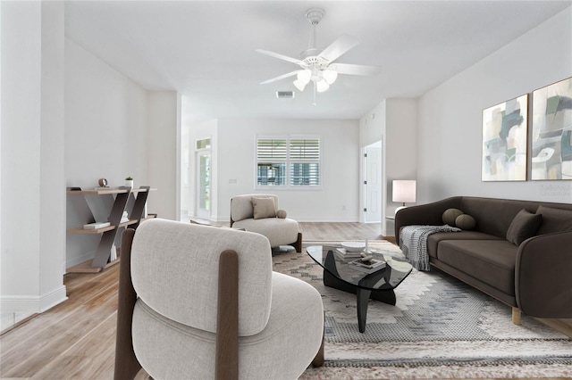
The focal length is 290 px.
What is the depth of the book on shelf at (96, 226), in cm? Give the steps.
Endpoints: (83, 227), (110, 224)
Physical span: about 29.1 cm
Span in pixels = sqrt((110 - 83)^2 + (227 - 224)^2) = 27 px
Distance from the camera = focal length * physical span / span in pixels = 290 * 29.1 / 27 = 312.6 cm
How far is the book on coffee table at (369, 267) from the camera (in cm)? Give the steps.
Endpoints: (349, 266), (386, 263)
Physical span: about 27.8 cm
Span in pixels = sqrt((386 - 349)^2 + (266 - 263)^2) = 37 px
Distance from the camera = focal length * physical span / span in pixels = 290 * 27.8 / 37 = 217.9 cm
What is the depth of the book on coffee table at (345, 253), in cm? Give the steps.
Endpoints: (335, 250), (360, 257)
Physical span: about 22.5 cm
Span in pixels = sqrt((360 - 335)^2 + (257 - 250)^2) = 26 px
Distance from the camera = focal length * physical span / span in pixels = 290 * 22.5 / 26 = 251.0 cm
